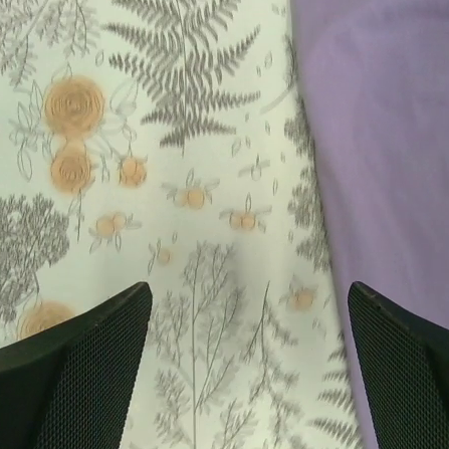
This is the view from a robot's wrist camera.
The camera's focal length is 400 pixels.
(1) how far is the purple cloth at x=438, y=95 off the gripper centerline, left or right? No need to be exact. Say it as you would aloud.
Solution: Right by twelve centimetres.
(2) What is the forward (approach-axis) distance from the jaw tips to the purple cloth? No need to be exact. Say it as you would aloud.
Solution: Fifteen centimetres.
